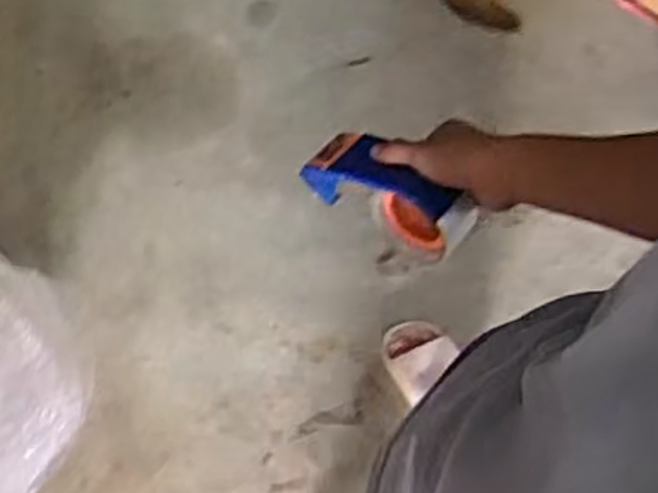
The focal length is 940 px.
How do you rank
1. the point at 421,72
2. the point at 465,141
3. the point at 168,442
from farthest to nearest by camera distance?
the point at 421,72, the point at 168,442, the point at 465,141

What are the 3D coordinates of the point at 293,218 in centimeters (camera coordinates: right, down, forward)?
(-6.0, -4.7, 154.5)

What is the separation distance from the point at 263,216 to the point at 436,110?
35.7 centimetres

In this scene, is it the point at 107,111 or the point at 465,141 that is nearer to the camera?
the point at 465,141

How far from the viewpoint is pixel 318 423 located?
145.1cm

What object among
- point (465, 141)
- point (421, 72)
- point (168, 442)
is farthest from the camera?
point (421, 72)

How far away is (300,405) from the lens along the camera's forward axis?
1468mm

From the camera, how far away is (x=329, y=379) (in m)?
1.485

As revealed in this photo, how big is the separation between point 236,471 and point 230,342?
0.201 metres

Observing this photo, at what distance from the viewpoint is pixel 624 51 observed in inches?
66.28

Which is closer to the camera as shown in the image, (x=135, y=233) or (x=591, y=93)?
(x=135, y=233)

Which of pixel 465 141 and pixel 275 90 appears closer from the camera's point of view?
pixel 465 141

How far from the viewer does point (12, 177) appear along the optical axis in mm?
1500

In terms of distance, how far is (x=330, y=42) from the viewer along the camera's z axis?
1.621m

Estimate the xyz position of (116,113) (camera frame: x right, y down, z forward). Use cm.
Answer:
(-36.0, -22.6, 157.3)

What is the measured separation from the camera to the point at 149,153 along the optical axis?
1556 mm

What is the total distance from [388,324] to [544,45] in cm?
56.6

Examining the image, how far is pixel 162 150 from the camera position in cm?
156.3

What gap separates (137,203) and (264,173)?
0.216 meters

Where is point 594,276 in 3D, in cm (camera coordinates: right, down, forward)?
(42.4, 4.8, 150.7)

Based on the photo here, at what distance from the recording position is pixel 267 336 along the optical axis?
4.946ft

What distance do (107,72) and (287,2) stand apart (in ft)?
1.109

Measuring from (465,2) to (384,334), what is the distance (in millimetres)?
596
